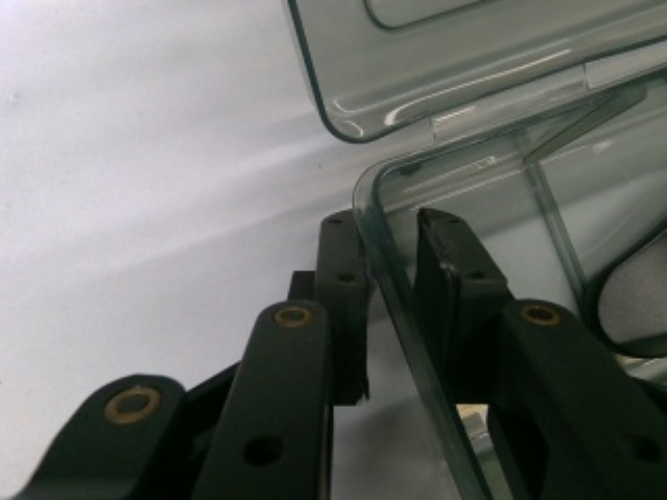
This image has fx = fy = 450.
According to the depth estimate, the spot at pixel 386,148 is eleven centimetres from the camera.
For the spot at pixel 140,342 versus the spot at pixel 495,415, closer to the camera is the spot at pixel 495,415.
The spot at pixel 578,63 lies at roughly twelve centimetres from the camera.
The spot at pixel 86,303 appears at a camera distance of eleven centimetres.
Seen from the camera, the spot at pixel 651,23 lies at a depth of twelve centimetres.
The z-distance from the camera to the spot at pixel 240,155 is eleven centimetres.
